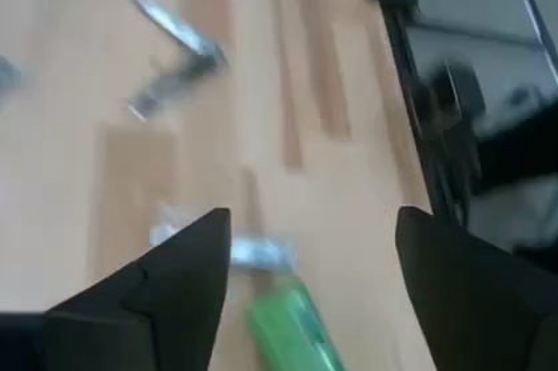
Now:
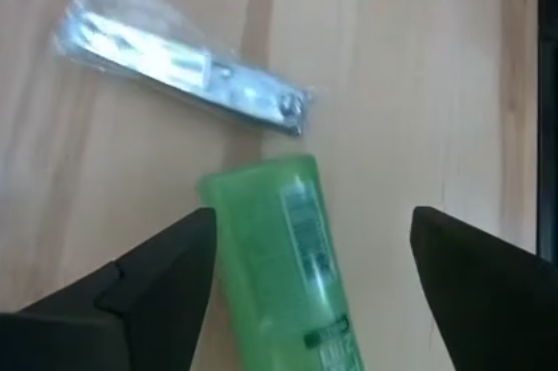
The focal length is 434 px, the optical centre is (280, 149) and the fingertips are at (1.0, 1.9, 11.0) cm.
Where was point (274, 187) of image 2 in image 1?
[286, 305]
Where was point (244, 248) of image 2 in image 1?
[279, 343]
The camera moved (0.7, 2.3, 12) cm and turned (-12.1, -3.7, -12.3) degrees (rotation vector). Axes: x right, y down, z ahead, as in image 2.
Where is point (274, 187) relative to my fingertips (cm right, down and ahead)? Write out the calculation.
Same point in image 1: (286, 305)
Lens distortion: small
Corrected for the turn = (286, 305) rotated by (12.1, 3.7, 12.3) degrees = (291, 209)
Parallax in y = 209 - 187 = 22 px
Pixels from centre = 209 - 149 = 60 px
Depth = (focal length * move down - pixels from centre * move ahead) / parallax = (434 * 2.3 - 60 * 12) / 22 = (998.2 - 720) / 22 = 278.2 / 22 = 12.6 cm
Right of the camera = (x - centre x) * depth / focal length = (274 - 280) * 12.6 / 434 = -0.2 cm
Down from the camera = (y - centre y) * depth / focal length = (187 - 149) * 12.6 / 434 = 1.1 cm
Offset = (right, down, depth) - fingertips = (-0.2, 1.1, 12.6) - (1.0, 1.9, 11.0) = (-1.2, -0.8, 1.6) cm
Between the fingers? no
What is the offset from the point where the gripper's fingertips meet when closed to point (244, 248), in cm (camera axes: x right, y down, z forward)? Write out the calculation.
Same point in image 1: (279, 343)
Lens distortion: small, but the parallax is too slight for a reliable depth
Depth by eye ~ 12.4 cm
Right of the camera = (x - centre x) * depth / focal length = (244 - 280) * 12.4 / 434 = -1.0 cm
Down from the camera = (y - centre y) * depth / focal length = (248 - 149) * 12.4 / 434 = 2.8 cm
Offset = (right, down, depth) - fingertips = (-1.0, 2.8, 12.4) - (1.0, 1.9, 11.0) = (-2.0, 0.9, 1.4) cm
Between the fingers? maybe
